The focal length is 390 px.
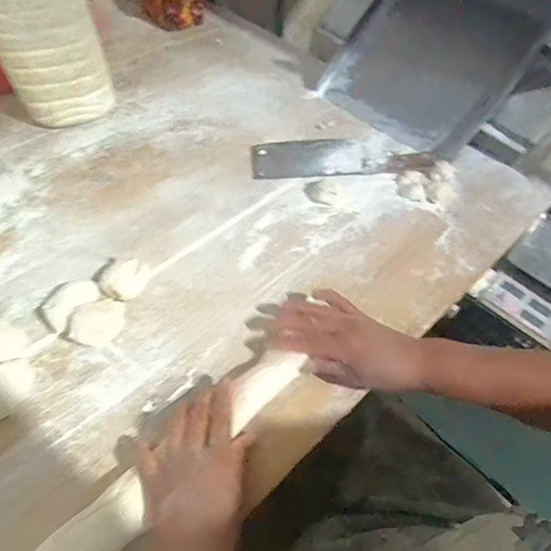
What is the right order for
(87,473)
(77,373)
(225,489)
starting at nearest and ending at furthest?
(225,489)
(87,473)
(77,373)

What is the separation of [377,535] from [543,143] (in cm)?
72.7

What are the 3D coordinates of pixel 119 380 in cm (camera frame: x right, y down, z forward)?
(-17.4, 11.8, 43.6)

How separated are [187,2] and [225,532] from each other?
1.001 m

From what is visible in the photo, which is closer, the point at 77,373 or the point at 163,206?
the point at 77,373

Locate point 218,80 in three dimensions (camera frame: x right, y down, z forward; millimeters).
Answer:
(-117, -401, 799)

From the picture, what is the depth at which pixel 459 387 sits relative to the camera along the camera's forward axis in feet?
1.251

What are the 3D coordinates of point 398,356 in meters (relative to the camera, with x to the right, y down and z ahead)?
(0.127, 0.083, 0.401)

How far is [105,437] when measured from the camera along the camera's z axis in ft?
1.323

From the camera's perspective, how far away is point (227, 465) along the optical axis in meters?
0.355

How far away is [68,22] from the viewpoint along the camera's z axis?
580 millimetres

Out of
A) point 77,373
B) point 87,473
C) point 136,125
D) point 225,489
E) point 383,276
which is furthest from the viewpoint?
point 136,125

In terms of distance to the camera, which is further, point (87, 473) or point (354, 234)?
point (354, 234)

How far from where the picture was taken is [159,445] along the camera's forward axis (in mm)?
373

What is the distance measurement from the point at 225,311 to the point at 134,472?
20.1cm

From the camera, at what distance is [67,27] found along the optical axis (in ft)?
1.911

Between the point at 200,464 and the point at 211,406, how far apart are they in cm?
5.8

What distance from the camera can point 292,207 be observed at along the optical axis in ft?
1.958

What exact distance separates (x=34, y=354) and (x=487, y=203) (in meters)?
0.664

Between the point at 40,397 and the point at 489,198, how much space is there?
0.679 m

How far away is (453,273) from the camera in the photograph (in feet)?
1.755

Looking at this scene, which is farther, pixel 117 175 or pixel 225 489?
pixel 117 175

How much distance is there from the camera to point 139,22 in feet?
3.096
